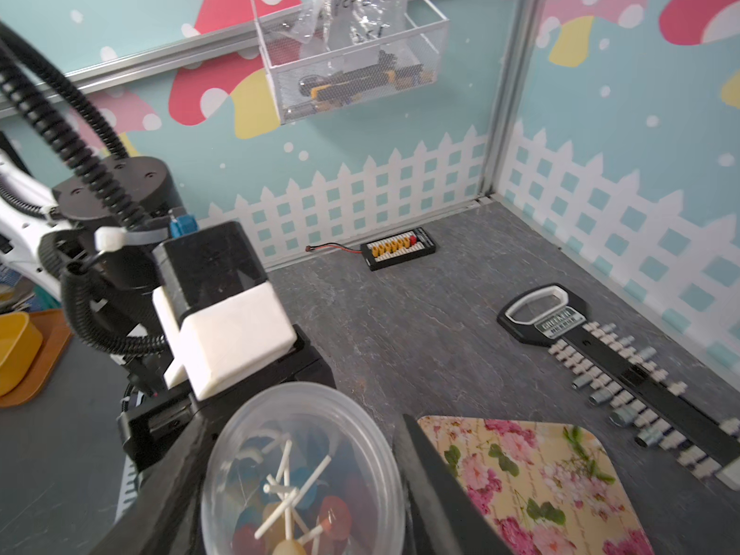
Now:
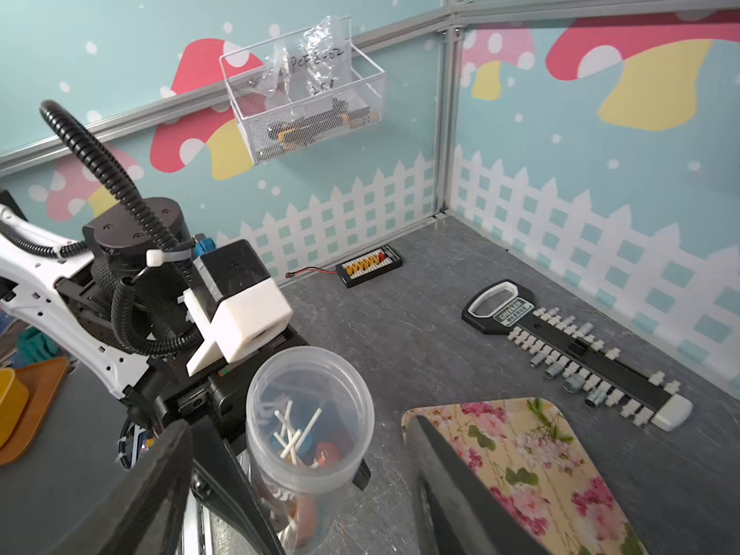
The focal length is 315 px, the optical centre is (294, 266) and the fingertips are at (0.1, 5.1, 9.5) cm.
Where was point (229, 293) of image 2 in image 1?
[200, 305]
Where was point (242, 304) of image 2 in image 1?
[217, 324]
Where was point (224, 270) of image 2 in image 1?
[197, 267]
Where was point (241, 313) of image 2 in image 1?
[213, 339]
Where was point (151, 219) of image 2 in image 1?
[113, 190]
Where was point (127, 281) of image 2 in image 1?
[75, 268]
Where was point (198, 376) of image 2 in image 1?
[177, 391]
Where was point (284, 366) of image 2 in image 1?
[276, 409]
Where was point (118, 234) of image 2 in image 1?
[86, 202]
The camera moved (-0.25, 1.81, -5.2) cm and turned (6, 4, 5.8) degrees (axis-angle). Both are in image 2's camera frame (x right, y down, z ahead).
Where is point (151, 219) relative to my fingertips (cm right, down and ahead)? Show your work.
Same point in image 1: (113, 190)
Lens distortion: small
Corrected for the turn = (113, 190) rotated by (-6, -4, -5.8) degrees = (81, 242)
Disparity in x = 81 − 151 = -70 px
Pixels from centre = 81 − 294 = -213 px
Depth = (focal length × move right − pixels from centre × move ahead) / disparity = (315 × (-0.25) − (-213) × (-5.2)) / (-70) = (-78.75 − 1107.6) / (-70) = -1186.35 / (-70) = 16.9 cm
Right of the camera ≈ -7.7 cm
Down from the camera ≈ -2.3 cm
From the fingertips = (right, down, depth) − fingertips = (-7.7, -2.3, 16.9) − (0.1, 5.1, 9.5) = (-7.8, -7.4, 7.4) cm
Would the fingertips close on that exact spot? no
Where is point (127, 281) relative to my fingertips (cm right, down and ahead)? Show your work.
Same point in image 1: (75, 268)
Lens distortion: small
Corrected for the turn = (75, 268) rotated by (-6, -4, -5.8) degrees = (41, 327)
Disparity in x = 41 − 127 = -86 px
Pixels from centre = 41 − 294 = -253 px
Depth = (focal length × move right − pixels from centre × move ahead) / disparity = (315 × (-0.25) − (-253) × (-5.2)) / (-86) = (-78.75 − 1315.6) / (-86) = -1394.35 / (-86) = 16.2 cm
Right of the camera = (x − centre x) × depth / focal length = (127 − 294) × 16.2 / 315 = -8.6 cm
Down from the camera = (y − centre y) × depth / focal length = (281 − 266) × 16.2 / 315 = 0.8 cm
From the fingertips = (right, down, depth) − fingertips = (-8.6, 0.8, 16.2) − (0.1, 5.1, 9.5) = (-8.7, -4.3, 6.7) cm
Would the fingertips close on that exact spot? no
